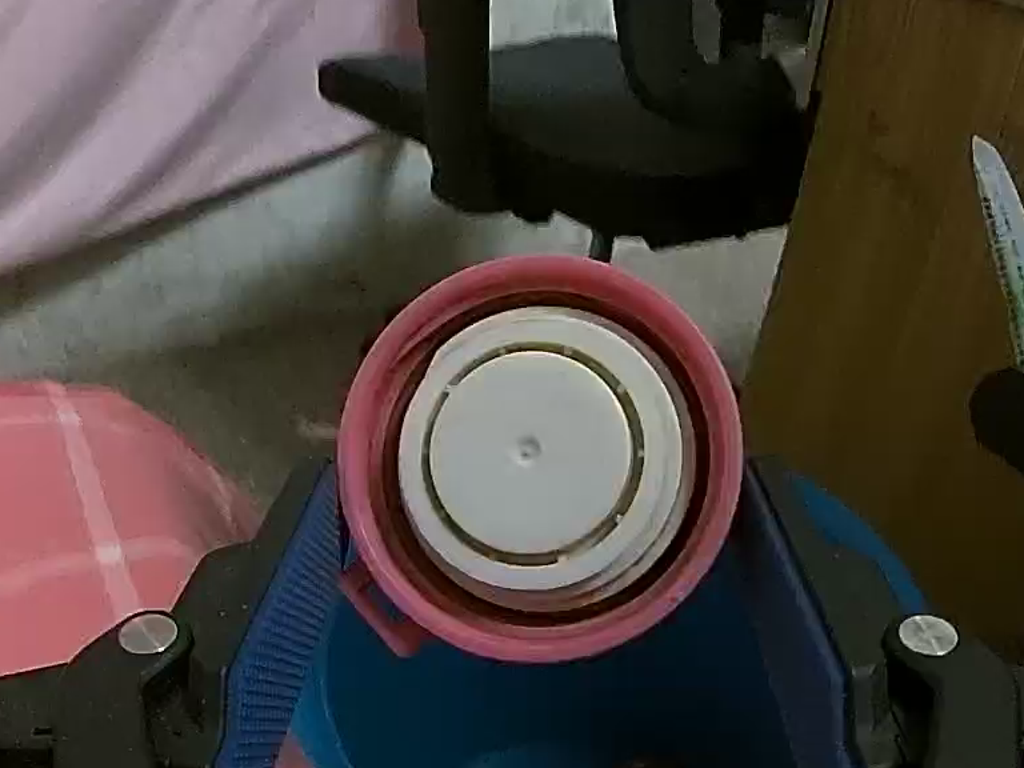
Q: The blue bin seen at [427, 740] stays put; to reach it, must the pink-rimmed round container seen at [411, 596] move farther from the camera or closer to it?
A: farther
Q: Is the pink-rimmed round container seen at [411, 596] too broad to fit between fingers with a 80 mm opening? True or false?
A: false
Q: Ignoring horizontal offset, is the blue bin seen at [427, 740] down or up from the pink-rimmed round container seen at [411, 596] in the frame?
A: down
